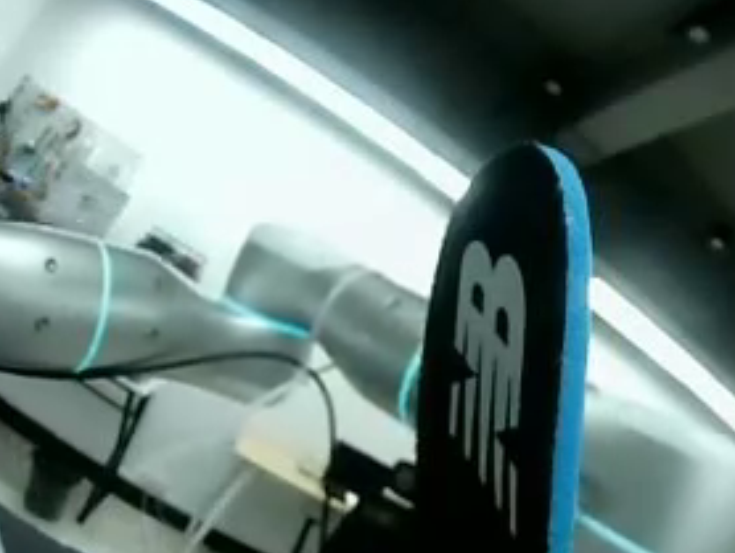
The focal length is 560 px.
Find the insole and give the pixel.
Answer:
[503,422]

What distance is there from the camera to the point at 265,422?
2980 mm

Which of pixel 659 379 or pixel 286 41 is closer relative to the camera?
pixel 286 41

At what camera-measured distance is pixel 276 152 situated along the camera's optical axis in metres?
3.175

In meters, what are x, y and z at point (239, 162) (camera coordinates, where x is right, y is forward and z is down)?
(-0.755, 3.118, -0.661)

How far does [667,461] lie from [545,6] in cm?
283.2

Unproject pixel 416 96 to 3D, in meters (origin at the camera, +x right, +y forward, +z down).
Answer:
(0.219, 3.079, -1.025)

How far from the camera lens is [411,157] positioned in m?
3.026

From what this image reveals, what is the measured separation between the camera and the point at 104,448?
9.243 ft

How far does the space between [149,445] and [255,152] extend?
1693mm

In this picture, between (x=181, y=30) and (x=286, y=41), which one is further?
(x=181, y=30)

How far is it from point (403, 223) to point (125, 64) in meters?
2.057

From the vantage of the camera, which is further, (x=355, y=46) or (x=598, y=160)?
(x=355, y=46)

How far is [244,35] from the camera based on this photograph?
2857 mm

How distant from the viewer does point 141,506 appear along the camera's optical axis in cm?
285.4

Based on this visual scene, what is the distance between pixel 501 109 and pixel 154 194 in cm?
200.7

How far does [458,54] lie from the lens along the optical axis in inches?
123.07

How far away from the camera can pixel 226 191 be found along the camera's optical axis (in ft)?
10.109
